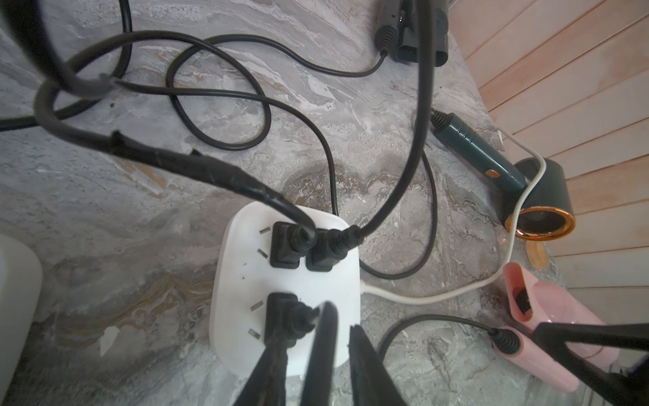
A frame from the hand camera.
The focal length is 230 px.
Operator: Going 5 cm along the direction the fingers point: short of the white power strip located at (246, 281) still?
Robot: No
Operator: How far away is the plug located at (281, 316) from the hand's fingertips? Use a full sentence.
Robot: The gap between the jaw tips and the plug located at (281, 316) is about 3.2 cm.
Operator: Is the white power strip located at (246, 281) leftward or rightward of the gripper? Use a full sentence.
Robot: Relative to the gripper, the white power strip located at (246, 281) is on the left.
